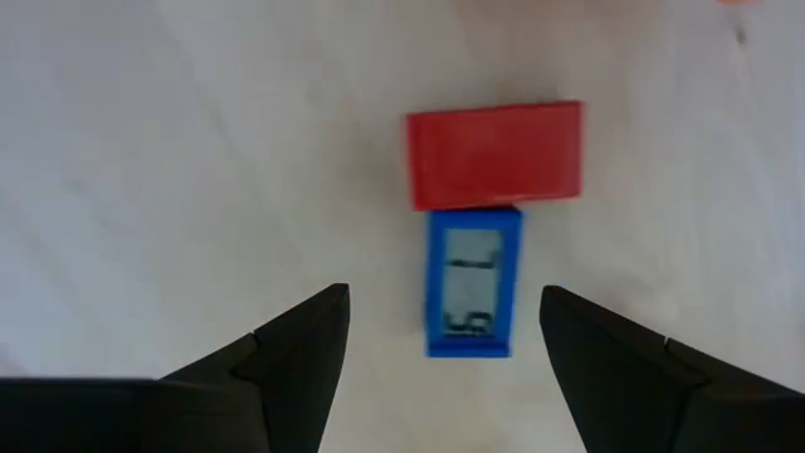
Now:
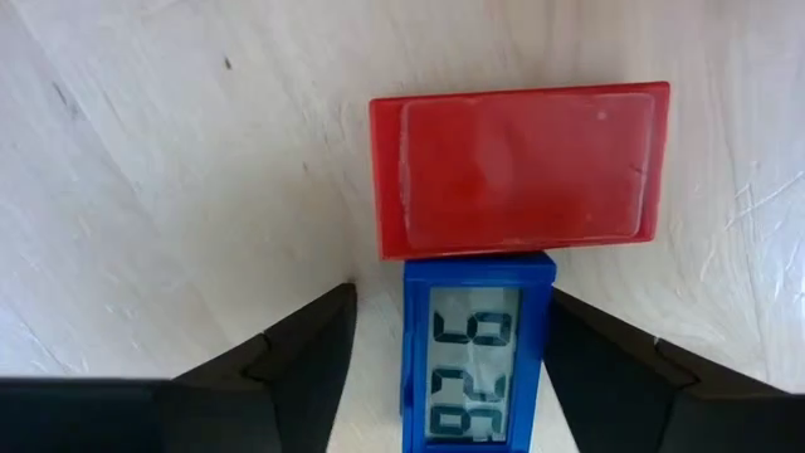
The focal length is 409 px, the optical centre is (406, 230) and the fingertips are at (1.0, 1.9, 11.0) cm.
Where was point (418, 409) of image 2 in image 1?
[436, 313]
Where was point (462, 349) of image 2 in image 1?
[465, 271]
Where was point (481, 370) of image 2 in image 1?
[477, 286]
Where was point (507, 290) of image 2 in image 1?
[492, 231]
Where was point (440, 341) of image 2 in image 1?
[451, 266]
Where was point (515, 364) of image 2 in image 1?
[498, 281]
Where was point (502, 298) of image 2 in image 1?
[489, 236]
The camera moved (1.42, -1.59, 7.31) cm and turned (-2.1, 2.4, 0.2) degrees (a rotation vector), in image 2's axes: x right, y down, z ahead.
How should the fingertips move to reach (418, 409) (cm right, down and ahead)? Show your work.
Match in image 1: (436, 313)
Lens distortion: small
Without the rotation = (436, 313) rotated by (2.1, -2.4, -0.2) degrees = (419, 297)
Shift in y = 297 - 409 = -112 px
Pixels from centre = 297 - 230 = 67 px
Depth = (focal length · move down - pixels from centre · move ahead) / shift = (409 · (-1.59) - 67 · 7.31) / (-112) = (-650.31 - 489.77) / (-112) = -1140.08 / (-112) = 10.2 cm
Right of the camera = (x - centre x) · depth / focal length = (418 - 406) · 10.2 / 409 = 0.3 cm
Down from the camera = (y - centre y) · depth / focal length = (409 - 230) · 10.2 / 409 = 4.5 cm
From the fingertips = (right, down, depth) - fingertips = (0.3, 4.5, 10.2) - (1.0, 1.9, 11.0) = (-0.7, 2.6, -0.8) cm
Between the fingers? no
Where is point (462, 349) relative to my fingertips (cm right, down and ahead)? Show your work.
Match in image 1: (465, 271)
Lens distortion: small
Without the rotation = (465, 271) rotated by (2.1, -2.4, -0.2) degrees = (448, 256)
Shift in y = 256 - 349 = -93 px
Pixels from centre = 256 - 230 = 26 px
Depth = (focal length · move down - pixels from centre · move ahead) / shift = (409 · (-1.59) - 26 · 7.31) / (-93) = (-650.31 - 190.06) / (-93) = -840.37 / (-93) = 9.0 cm
Right of the camera = (x - centre x) · depth / focal length = (462 - 406) · 9.0 / 409 = 1.2 cm
Down from the camera = (y - centre y) · depth / focal length = (349 - 230) · 9.0 / 409 = 2.6 cm
From the fingertips = (right, down, depth) - fingertips = (1.2, 2.6, 9.0) - (1.0, 1.9, 11.0) = (0.2, 0.7, -2.0) cm
Between the fingers? yes
